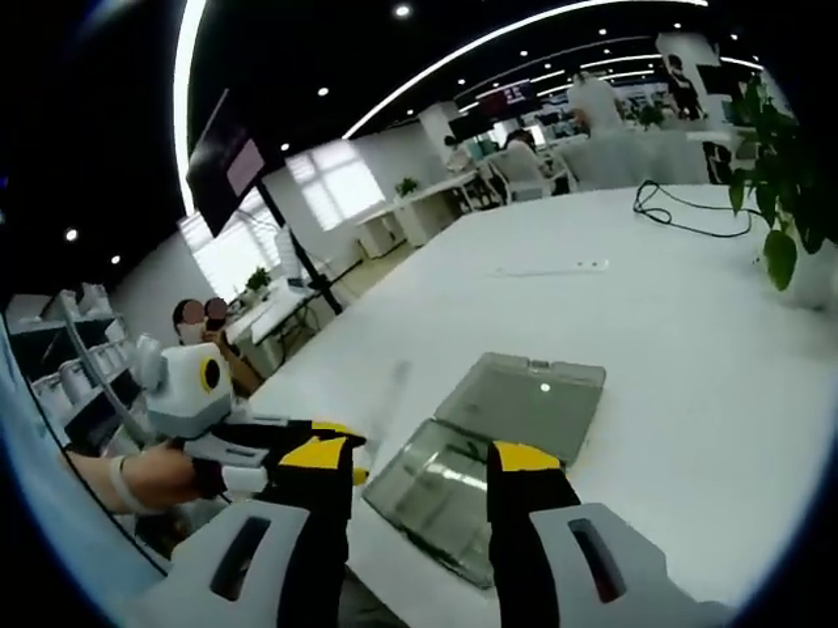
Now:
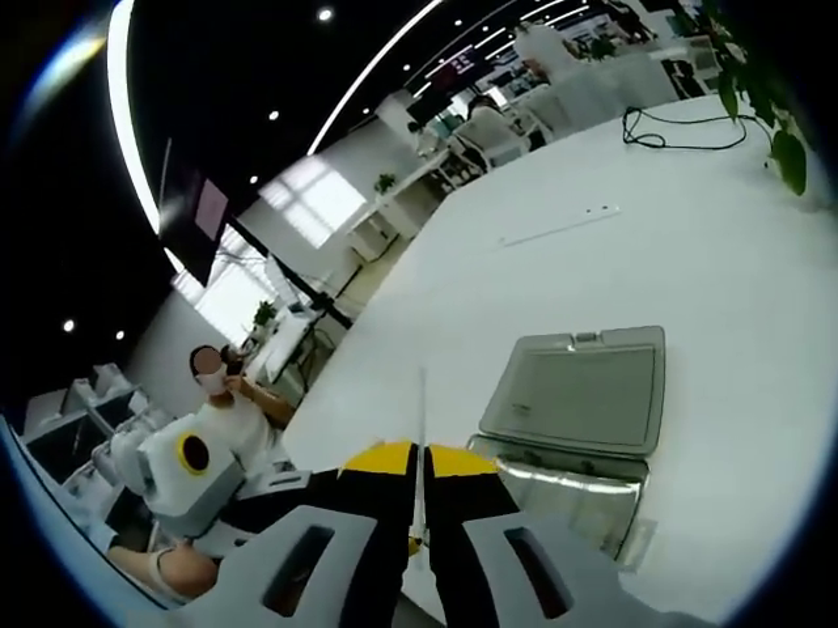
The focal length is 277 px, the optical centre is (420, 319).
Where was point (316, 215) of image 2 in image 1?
[332, 199]
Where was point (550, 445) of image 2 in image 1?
[487, 439]
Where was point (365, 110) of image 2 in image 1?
[410, 111]
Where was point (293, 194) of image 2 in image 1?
[318, 172]
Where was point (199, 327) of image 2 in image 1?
[191, 275]
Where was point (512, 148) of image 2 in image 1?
[535, 188]
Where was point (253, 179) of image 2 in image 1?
[284, 147]
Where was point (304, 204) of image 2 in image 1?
[324, 185]
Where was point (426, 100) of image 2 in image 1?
[470, 118]
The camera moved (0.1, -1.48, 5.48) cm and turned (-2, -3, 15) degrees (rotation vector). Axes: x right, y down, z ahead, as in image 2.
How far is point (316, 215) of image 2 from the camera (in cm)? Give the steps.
Same point in image 1: (332, 199)
Lens distortion: too large to triangulate
Estimated depth ≈ 467.7 cm
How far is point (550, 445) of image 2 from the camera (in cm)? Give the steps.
Same point in image 1: (487, 439)
Lens distortion: too large to triangulate
Estimated depth ≈ 18.1 cm
